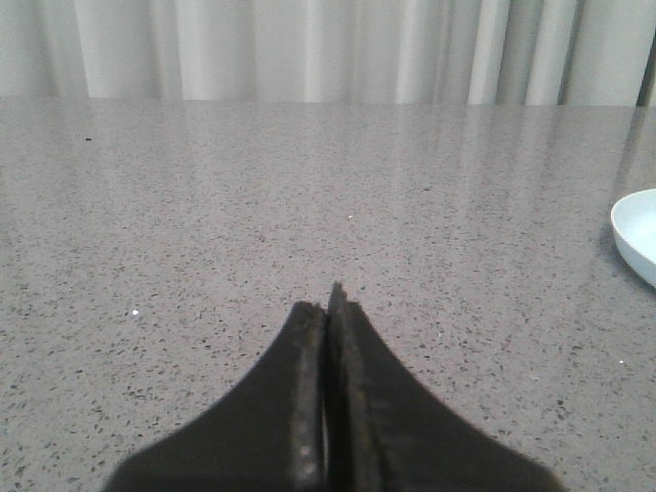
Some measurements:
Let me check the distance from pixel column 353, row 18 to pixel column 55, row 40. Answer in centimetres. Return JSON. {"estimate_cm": 42.1}
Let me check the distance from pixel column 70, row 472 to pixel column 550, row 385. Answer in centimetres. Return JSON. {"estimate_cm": 18.7}
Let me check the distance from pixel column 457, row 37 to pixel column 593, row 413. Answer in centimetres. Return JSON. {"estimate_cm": 61.4}
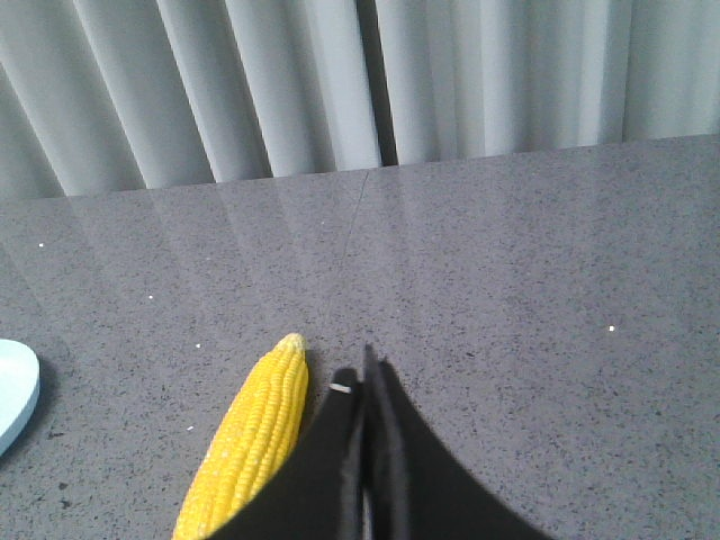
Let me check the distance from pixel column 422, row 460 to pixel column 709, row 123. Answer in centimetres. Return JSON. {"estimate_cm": 75.0}
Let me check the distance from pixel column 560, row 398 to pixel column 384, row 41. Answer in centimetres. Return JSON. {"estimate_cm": 46.0}
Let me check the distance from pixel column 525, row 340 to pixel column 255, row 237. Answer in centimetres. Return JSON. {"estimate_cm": 32.8}
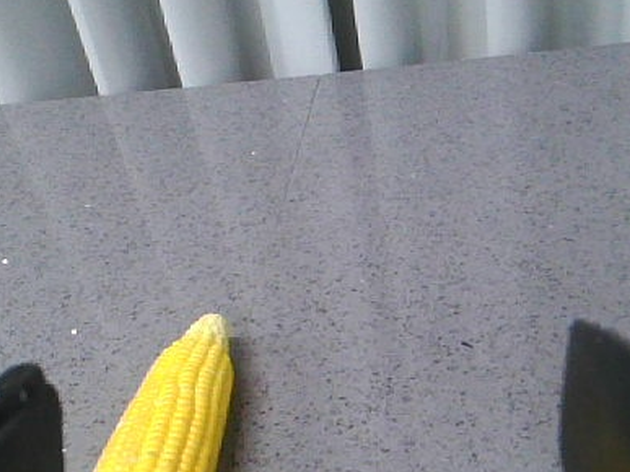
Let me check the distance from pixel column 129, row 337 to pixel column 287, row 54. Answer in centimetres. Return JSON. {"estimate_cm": 35.8}
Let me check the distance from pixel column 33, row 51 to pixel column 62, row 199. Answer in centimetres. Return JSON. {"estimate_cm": 23.4}
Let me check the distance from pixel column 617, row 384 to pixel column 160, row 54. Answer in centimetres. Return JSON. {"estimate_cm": 72.7}
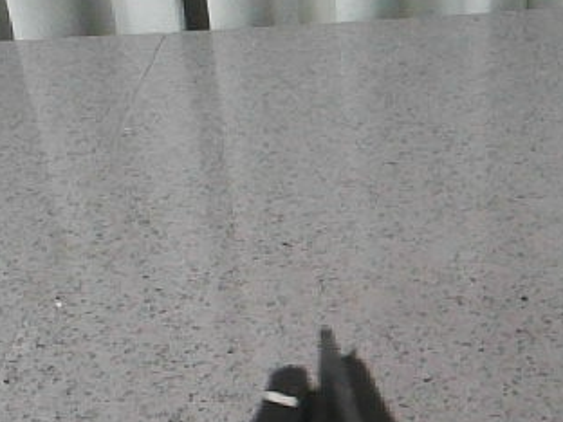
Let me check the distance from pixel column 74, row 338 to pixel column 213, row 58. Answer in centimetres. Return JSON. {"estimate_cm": 35.7}
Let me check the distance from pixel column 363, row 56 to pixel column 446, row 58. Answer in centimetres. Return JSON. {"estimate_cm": 6.5}
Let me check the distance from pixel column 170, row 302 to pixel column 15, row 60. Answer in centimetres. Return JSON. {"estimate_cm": 39.8}
